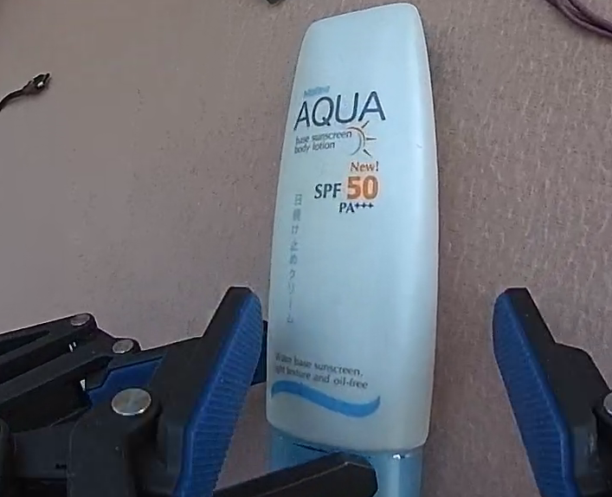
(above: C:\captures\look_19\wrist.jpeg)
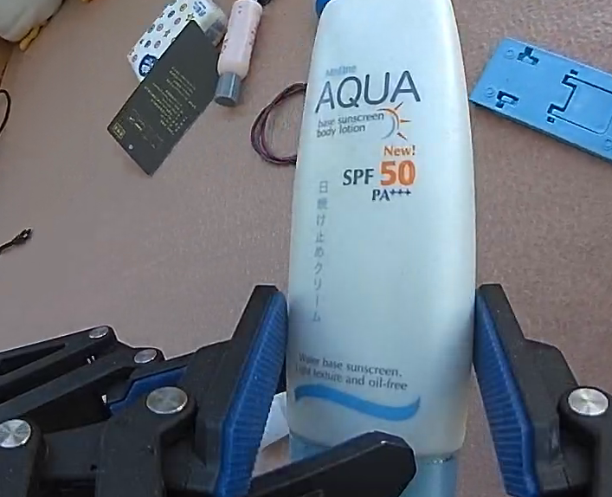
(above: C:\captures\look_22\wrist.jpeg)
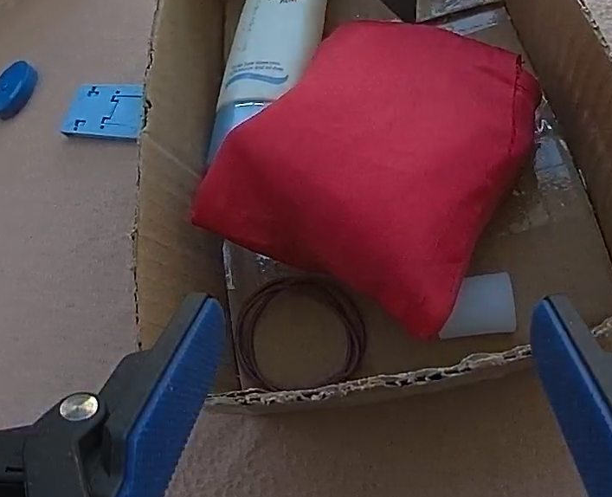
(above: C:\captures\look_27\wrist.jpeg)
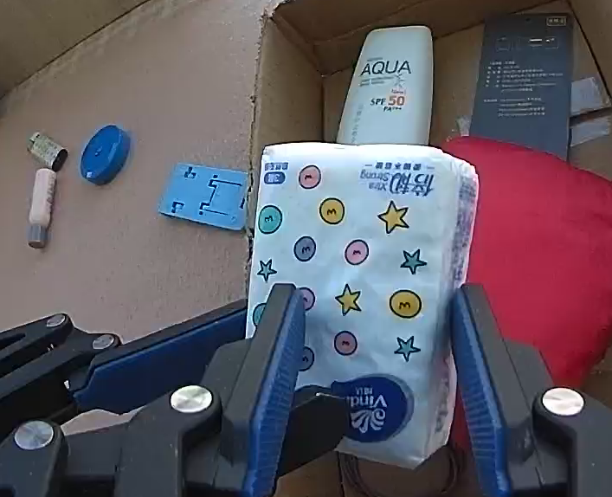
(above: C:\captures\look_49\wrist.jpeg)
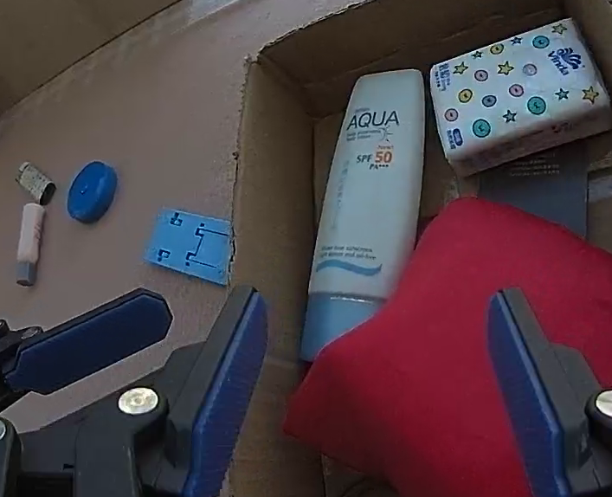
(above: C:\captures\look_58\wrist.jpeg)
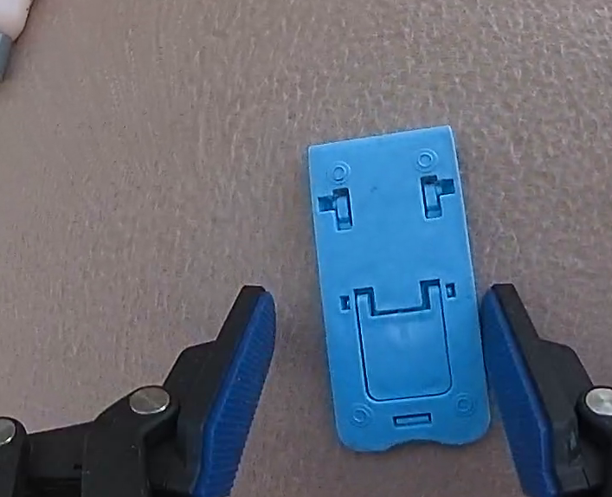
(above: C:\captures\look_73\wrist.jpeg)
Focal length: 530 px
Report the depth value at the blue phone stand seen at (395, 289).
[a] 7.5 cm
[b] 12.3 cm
b

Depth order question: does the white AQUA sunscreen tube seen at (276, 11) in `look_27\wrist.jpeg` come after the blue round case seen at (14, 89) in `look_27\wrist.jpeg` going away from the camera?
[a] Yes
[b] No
b

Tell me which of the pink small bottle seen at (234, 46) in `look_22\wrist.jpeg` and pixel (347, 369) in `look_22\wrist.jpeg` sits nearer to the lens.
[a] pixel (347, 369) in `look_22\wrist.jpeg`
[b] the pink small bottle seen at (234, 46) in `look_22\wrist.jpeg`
a

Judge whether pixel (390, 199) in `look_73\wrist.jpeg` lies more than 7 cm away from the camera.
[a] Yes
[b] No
a

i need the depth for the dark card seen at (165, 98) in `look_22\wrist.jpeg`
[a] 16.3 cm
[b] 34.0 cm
b

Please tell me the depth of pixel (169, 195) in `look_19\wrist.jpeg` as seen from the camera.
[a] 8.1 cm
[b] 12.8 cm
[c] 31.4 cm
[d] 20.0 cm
d

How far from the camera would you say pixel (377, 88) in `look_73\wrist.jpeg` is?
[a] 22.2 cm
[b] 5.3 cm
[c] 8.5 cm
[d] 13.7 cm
d

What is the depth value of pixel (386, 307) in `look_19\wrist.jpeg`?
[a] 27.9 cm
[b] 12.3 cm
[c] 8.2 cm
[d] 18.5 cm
b

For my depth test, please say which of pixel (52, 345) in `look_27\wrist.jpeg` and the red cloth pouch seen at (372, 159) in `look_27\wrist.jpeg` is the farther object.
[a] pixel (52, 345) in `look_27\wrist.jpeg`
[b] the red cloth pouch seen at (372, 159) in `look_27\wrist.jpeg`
a

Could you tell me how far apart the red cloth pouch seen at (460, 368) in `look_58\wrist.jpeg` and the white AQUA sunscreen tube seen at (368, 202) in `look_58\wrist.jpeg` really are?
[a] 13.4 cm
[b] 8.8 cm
b

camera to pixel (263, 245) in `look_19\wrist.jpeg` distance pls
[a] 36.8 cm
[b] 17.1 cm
b

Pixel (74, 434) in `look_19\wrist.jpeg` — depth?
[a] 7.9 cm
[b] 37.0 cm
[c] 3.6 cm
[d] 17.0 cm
a

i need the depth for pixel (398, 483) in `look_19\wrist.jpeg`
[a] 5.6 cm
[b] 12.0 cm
b

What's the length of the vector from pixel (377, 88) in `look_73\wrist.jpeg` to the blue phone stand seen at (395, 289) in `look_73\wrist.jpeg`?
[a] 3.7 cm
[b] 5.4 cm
b

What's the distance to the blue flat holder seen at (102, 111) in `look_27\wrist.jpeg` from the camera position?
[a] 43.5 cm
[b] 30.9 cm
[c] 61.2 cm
b

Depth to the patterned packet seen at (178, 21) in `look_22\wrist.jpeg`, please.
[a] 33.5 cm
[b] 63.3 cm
a

